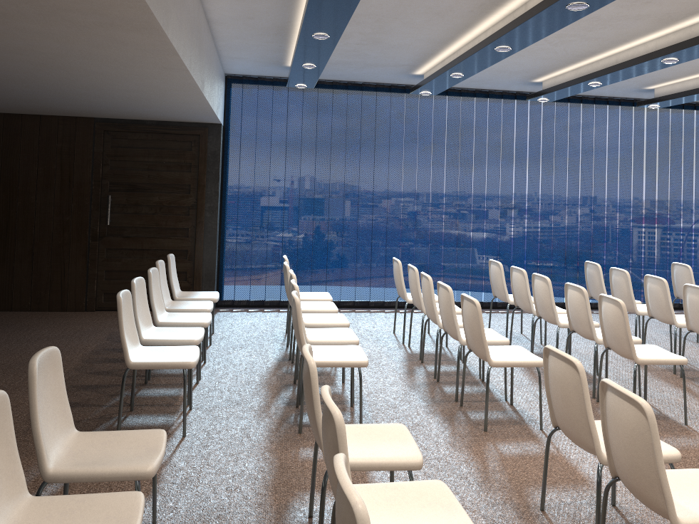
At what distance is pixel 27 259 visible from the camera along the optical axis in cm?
789

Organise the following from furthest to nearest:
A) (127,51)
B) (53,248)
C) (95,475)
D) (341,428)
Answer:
(53,248), (127,51), (95,475), (341,428)

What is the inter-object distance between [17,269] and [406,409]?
18.1 feet

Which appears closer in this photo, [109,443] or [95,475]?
[95,475]

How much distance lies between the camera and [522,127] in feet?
29.0

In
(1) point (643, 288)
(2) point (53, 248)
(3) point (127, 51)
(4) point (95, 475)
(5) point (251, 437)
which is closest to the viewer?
(4) point (95, 475)

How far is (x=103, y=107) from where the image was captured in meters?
6.68

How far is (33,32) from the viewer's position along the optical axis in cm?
334

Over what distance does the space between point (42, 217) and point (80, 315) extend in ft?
4.31

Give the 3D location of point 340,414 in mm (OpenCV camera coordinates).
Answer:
(-31, 510, 2225)

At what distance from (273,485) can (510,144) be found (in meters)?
6.55

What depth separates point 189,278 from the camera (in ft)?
27.0

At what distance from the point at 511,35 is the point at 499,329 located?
408 centimetres

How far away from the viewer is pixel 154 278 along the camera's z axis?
18.6ft

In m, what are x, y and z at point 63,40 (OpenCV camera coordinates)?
(-1.67, -1.29, 3.51)

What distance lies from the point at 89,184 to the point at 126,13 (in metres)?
5.47

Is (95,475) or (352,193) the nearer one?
(95,475)

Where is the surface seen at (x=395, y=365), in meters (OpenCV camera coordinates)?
(0.43, 0.96, 6.11)

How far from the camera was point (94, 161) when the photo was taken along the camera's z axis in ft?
25.8

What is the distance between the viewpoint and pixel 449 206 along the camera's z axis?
8814mm

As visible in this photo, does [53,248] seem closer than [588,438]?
No

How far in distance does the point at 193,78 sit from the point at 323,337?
229 cm

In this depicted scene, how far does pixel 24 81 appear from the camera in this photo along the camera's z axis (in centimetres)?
509
